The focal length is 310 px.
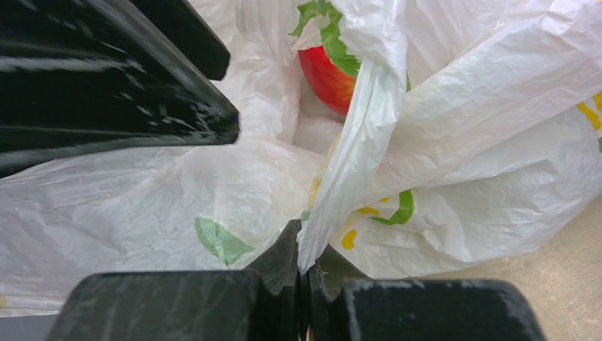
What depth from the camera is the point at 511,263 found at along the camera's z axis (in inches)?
6.90

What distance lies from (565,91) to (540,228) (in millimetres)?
71

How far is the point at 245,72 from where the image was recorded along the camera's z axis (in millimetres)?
226

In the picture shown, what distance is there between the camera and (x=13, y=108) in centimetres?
7.3

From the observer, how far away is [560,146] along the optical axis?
0.147 meters

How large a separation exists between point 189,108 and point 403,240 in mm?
134

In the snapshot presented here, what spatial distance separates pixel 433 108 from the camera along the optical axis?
12.5cm

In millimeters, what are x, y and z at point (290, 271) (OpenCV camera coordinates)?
(-3, 27, 83)

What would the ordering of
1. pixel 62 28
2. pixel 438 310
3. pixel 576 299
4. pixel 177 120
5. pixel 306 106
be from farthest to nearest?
pixel 306 106 > pixel 576 299 > pixel 177 120 > pixel 62 28 > pixel 438 310

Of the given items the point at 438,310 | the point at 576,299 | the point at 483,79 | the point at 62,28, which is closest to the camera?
the point at 438,310

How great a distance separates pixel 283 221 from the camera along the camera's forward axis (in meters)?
0.154

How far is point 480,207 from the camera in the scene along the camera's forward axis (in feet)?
0.522

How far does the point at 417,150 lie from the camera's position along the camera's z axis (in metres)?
0.135

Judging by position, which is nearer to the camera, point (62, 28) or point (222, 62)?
point (62, 28)

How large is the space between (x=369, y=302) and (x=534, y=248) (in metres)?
0.175

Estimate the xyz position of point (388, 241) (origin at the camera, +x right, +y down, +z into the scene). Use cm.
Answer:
(4.9, 4.0, 17.3)

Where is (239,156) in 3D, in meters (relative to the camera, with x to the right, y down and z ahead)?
(-0.034, -0.007, 0.172)

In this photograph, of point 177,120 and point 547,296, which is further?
point 547,296

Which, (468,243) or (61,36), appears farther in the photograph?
(468,243)

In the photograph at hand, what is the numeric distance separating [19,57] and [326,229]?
0.086 meters

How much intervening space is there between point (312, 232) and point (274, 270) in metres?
0.018

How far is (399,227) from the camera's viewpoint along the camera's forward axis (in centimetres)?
16.8

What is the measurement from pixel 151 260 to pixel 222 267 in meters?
0.054
